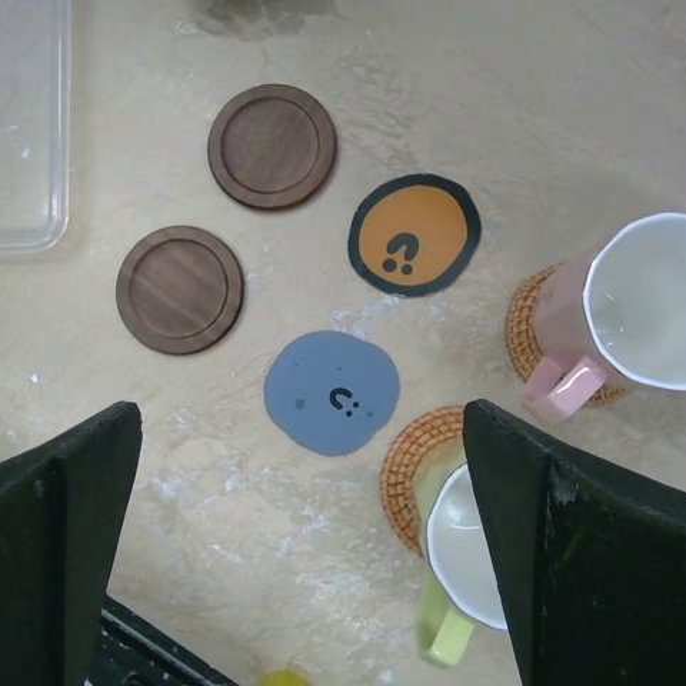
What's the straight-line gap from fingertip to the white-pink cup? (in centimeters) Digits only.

27

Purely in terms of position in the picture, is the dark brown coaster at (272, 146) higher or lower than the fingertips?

higher

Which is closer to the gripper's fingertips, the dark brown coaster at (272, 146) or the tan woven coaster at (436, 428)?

tan woven coaster

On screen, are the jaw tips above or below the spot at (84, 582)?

above

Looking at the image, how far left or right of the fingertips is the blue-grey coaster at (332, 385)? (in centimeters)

2 to the right

